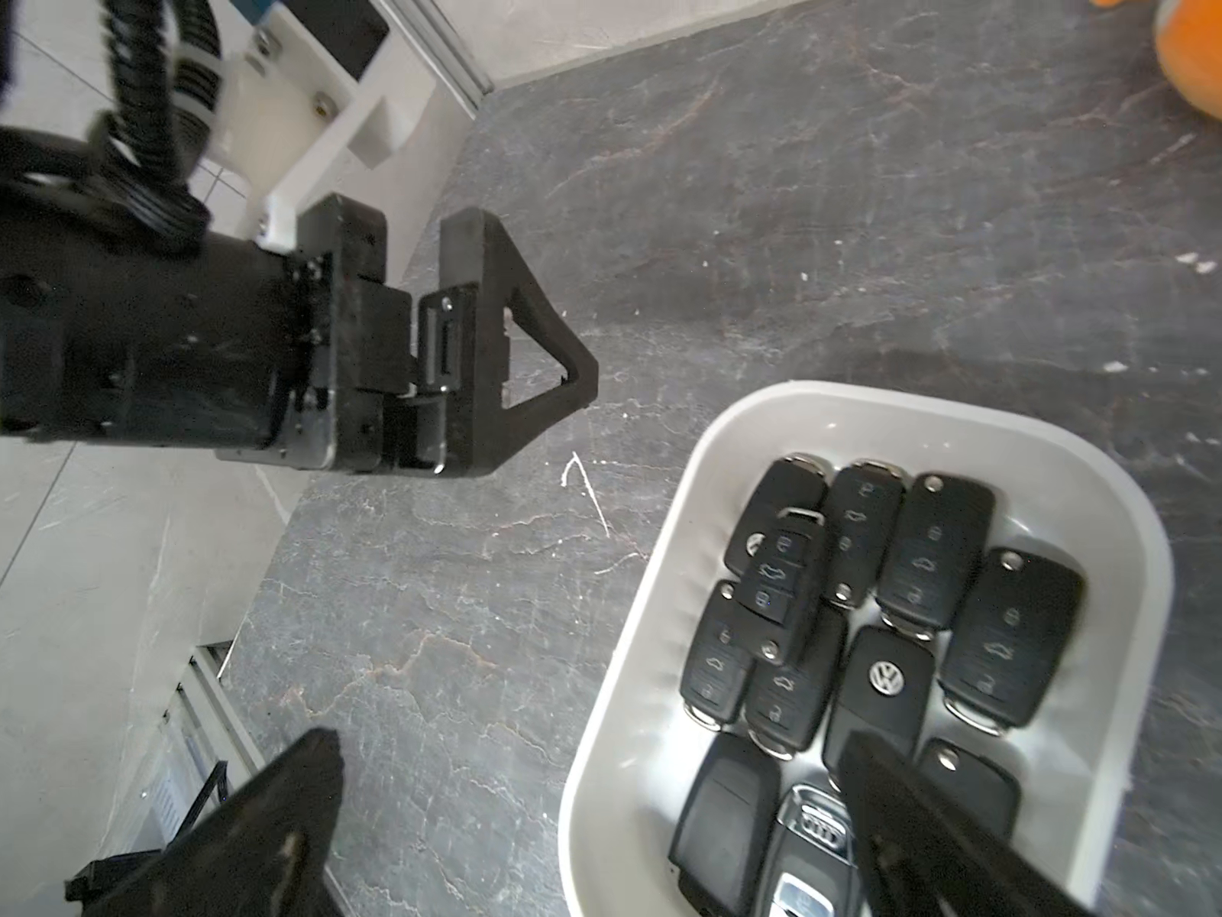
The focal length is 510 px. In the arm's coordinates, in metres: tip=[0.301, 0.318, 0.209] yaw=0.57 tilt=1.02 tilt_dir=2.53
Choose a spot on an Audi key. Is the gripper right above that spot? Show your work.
Audi key: pixel (861, 507)
Spot straight below the gripper: (803, 736)
Gap right in the picture ≈ 0.043 m
Gap up in the picture ≈ 0.093 m
Picture right, in the arm's axes = (cos(yaw), sin(yaw)) = (cos(0.57), sin(0.57)) = (0.842, 0.540)
Picture up, in the arm's axes = (-sin(yaw), cos(yaw)) = (-0.540, 0.842)
Move = gap right × picture right + gap up × picture up = 0.043 × (0.842, 0.540) + 0.093 × (-0.540, 0.842) = (-0.014, 0.102) m
Target = tip + move = (0.301, 0.318) + (-0.014, 0.102) = (0.287, 0.420) m
Length of the move = √((-0.014)² + 0.102²) = 0.103 m
Lined up (within 0.02 m)? 0.103 ≥ 0.02, so no
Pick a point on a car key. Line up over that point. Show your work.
Car key: pixel (1014, 628)
Spot straight below the gripper: (803, 736)
Gap right in the picture ≈ 0.087 m
Gap up in the picture ≈ 0.037 m
Picture right, in the arm's axes = (cos(yaw), sin(yaw)) = (cos(0.57), sin(0.57)) = (0.842, 0.540)
Picture up, in the arm's axes = (-sin(yaw), cos(yaw)) = (-0.540, 0.842)
Move = gap right × picture right + gap up × picture up = 0.087 × (0.842, 0.540) + 0.037 × (-0.540, 0.842) = (0.053, 0.078) m
Target = tip + move = (0.301, 0.318) + (0.053, 0.078) = (0.354, 0.396) m
Length of the move = √(0.053² + 0.078²) = 0.094 m
Lined up before the move (within 0.02 m)? 0.094 ≥ 0.02, so no
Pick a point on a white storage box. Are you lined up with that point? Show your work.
White storage box: pixel (1075, 510)
Spot straight below the gripper: (803, 736)
Gap right in the picture ≈ 0.113 m
Gap up in the picture ≈ 0.072 m
Picture right, in the arm's axes = (cos(yaw), sin(yaw)) = (cos(0.57), sin(0.57)) = (0.842, 0.540)
Picture up, in the arm's axes = (-sin(yaw), cos(yaw)) = (-0.540, 0.842)
Move = gap right × picture right + gap up × picture up = 0.113 × (0.842, 0.540) + 0.072 × (-0.540, 0.842) = (0.056, 0.122) m
Target = tip + move = (0.301, 0.318) + (0.056, 0.122) = (0.357, 0.440) m
Length of the move = √(0.056² + 0.122²) = 0.134 m
Lined up (within 0.02 m)? 0.134 ≥ 0.02, so no
